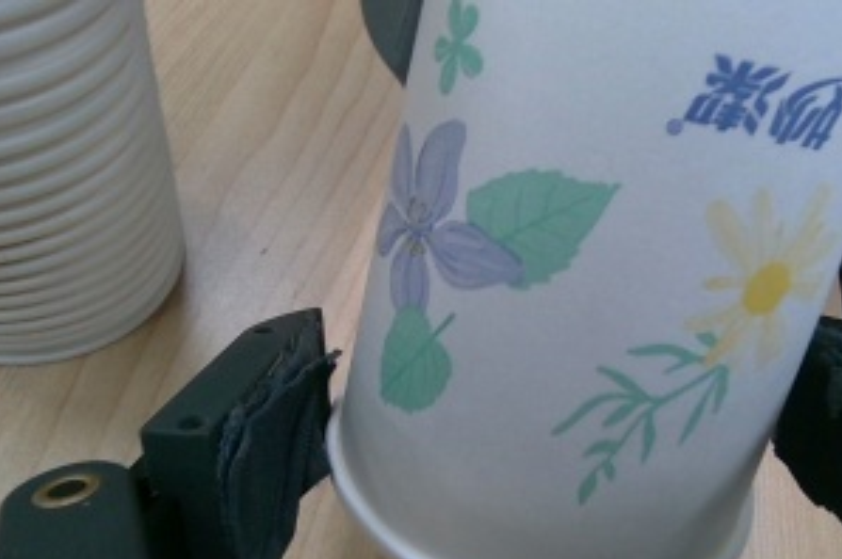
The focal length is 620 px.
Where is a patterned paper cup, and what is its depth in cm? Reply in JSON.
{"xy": [639, 145], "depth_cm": 5.4}
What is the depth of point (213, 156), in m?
0.20
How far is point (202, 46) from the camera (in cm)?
21.9
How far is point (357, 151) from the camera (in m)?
0.22
